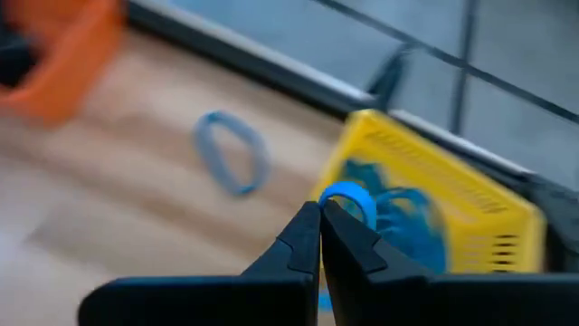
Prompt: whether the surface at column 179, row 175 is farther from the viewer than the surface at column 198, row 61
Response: no

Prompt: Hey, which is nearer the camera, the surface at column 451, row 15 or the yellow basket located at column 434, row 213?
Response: the yellow basket located at column 434, row 213

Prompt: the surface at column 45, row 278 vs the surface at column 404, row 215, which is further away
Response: the surface at column 404, row 215

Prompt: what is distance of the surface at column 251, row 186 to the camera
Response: 23.0 centimeters

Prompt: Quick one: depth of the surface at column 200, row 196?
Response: 22.0 centimeters

